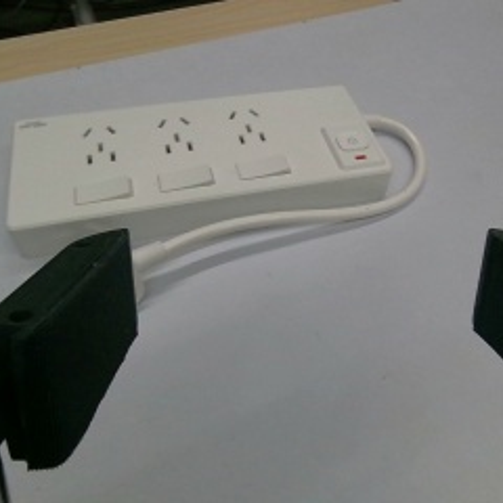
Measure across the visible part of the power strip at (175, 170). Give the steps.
Real size ≈ 20.9 cm
Opposite edges: (9, 190), (380, 147)
Apparent size = sqrt((380 - 9)^2 + (190 - 147)^2) = 373 px
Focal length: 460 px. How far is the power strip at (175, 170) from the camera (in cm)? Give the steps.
Distance from the camera = focal length * real size / apparent size = 460 * 20.9 / 373 = 25.8 cm
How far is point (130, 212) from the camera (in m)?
0.238
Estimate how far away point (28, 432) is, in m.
0.070
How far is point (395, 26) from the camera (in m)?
0.412
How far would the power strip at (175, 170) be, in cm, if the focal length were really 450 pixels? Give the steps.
Distance from the camera = focal length * real size / apparent size = 450 * 20.9 / 373 = 25.2 cm
